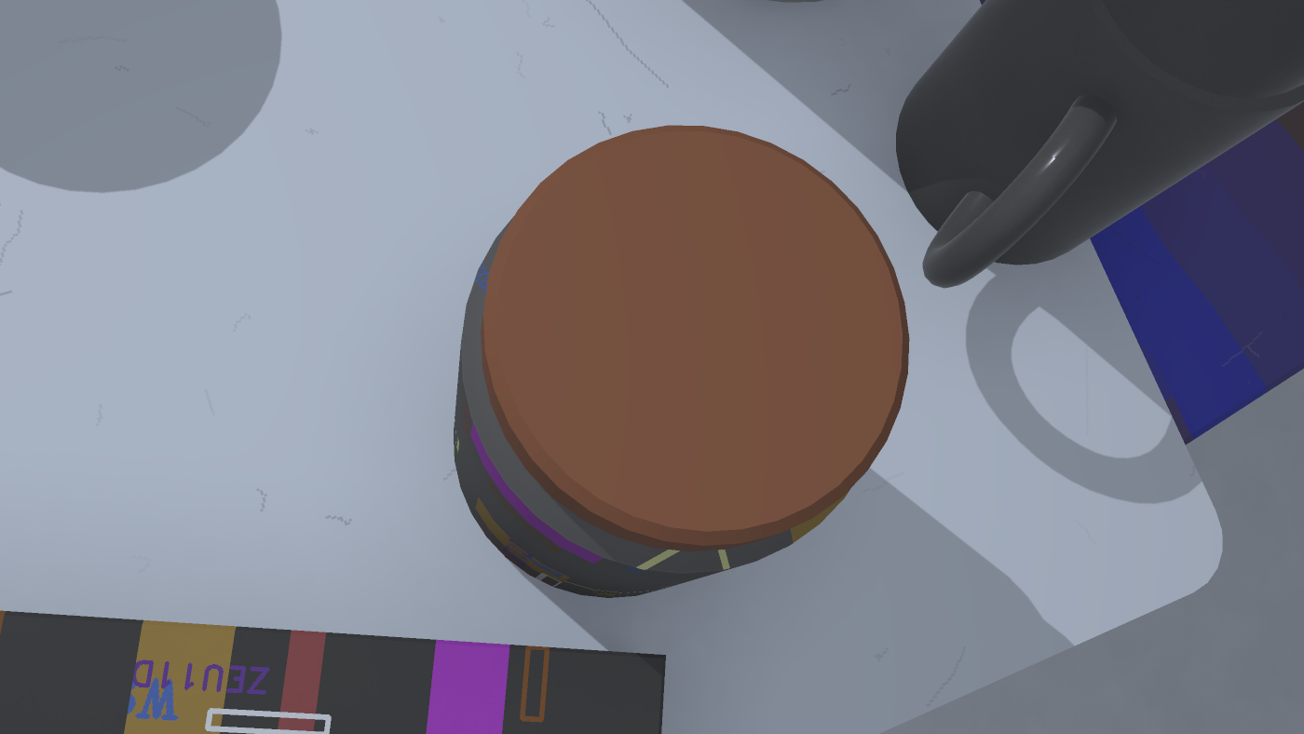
- nearer to lens (the mug located at 1099,100 / the jar located at 673,362): The jar
- point 78,39 z distance from camera: 0.298 meters
- point 213,122 camera depth: 0.299 meters
- true distance the jar located at 673,362 to the mug located at 1099,100: 0.123 meters
